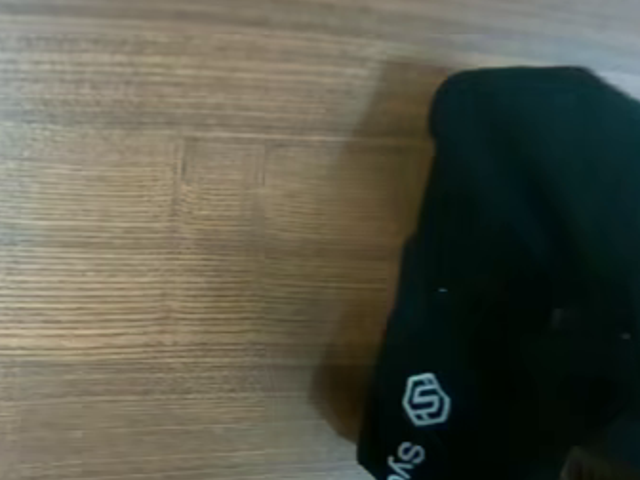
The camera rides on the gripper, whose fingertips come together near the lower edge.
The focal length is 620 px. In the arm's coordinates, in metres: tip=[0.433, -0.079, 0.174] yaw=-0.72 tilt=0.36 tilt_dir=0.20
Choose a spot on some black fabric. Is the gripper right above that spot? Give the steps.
Black fabric: pixel (604, 233)
Where the gripper would land: (169, 262)
Error right in the picture ≈ 0.174 m
Error up in the picture ≈ 0.017 m
Picture right, in the arm's axes = (cos(yaw), sin(yaw)) = (cos(-0.72), sin(-0.72)) = (0.752, -0.659)
Picture up, in the arm's axes = (-sin(yaw), cos(yaw)) = (0.659, 0.752)
Move = error right × picture right + error up × picture up = 0.174 × (0.752, -0.659) + 0.017 × (0.659, 0.752) = (0.142, -0.102) m
New position = tip + move = (0.433, -0.079) + (0.142, -0.102) = (0.575, -0.181) m
Distance to move = √(0.142² + (-0.102)²) = 0.175 m
Lined up (within 0.02 m)? 0.175 ≥ 0.02, so no
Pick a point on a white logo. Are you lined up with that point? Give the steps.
White logo: pixel (427, 400)
Where the gripper would land: (169, 262)
Error right in the picture ≈ 0.109 m
Error up in the picture ≈ -0.060 m
Picture right, in the arm's axes = (cos(yaw), sin(yaw)) = (cos(-0.72), sin(-0.72)) = (0.752, -0.659)
Picture up, in the arm's axes = (-sin(yaw), cos(yaw)) = (0.659, 0.752)
Move = error right × picture right + error up × picture up = 0.109 × (0.752, -0.659) + (-0.060) × (0.659, 0.752) = (0.042, -0.117) m
New position = tip + move = (0.433, -0.079) + (0.042, -0.117) = (0.475, -0.196) m
Distance to move = √(0.042² + (-0.117)²) = 0.124 m
Lined up (within 0.02 m)? 0.124 ≥ 0.02, so no
